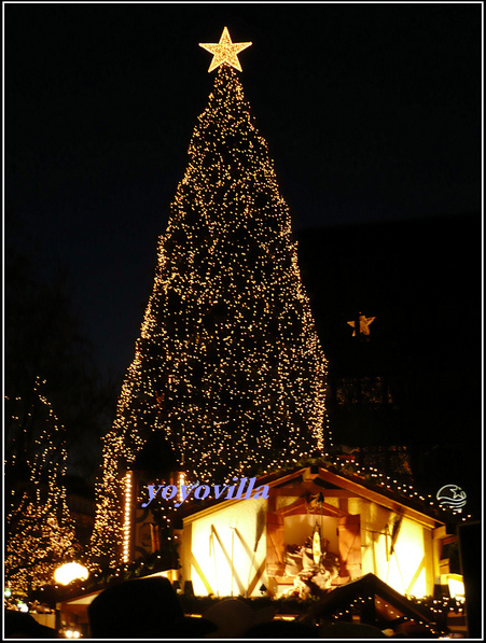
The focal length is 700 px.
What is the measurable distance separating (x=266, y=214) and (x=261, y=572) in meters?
10.8

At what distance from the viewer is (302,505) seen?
44.9 feet

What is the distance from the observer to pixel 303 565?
13121 mm

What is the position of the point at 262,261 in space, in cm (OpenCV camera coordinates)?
(57, -176, 2033)

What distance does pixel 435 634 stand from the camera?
20.4 ft

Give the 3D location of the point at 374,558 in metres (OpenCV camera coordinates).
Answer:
(2.55, 4.60, 13.52)

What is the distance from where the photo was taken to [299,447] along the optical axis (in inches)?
755

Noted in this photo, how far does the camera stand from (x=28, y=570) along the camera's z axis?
60.3 feet

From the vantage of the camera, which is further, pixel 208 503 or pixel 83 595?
pixel 208 503

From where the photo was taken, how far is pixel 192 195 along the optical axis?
68.2 ft

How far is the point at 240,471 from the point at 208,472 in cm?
94

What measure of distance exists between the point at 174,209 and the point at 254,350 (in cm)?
498

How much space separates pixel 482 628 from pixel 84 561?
1599cm

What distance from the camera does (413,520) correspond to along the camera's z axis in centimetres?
1349

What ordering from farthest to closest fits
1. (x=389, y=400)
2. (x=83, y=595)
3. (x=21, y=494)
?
(x=389, y=400) → (x=21, y=494) → (x=83, y=595)

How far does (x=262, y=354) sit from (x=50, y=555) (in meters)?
8.69

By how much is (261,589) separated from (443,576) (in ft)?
11.1

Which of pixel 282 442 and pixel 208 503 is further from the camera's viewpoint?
pixel 282 442

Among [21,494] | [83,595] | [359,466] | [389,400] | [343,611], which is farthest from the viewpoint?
[389,400]

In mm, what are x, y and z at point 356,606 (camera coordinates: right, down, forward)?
(1089, 2749, 6701)

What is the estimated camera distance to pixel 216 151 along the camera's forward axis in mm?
20965

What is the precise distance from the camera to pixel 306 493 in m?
13.4

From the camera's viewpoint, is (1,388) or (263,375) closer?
(1,388)
